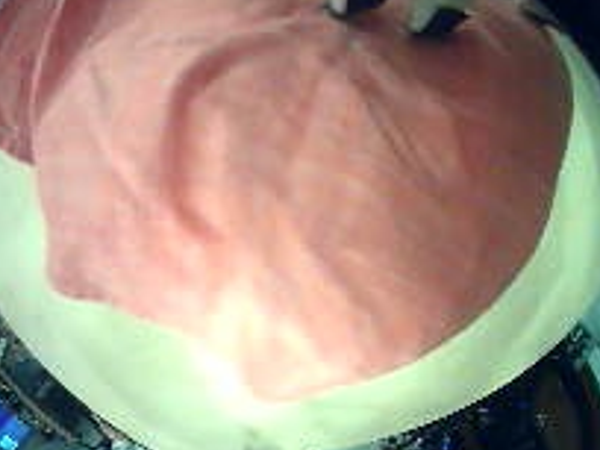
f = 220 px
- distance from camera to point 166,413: 17.0 cm
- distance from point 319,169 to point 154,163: 8.2 cm
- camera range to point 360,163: 10.1 cm
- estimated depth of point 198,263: 11.4 cm
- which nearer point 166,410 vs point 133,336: point 133,336
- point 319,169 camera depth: 10.2 cm
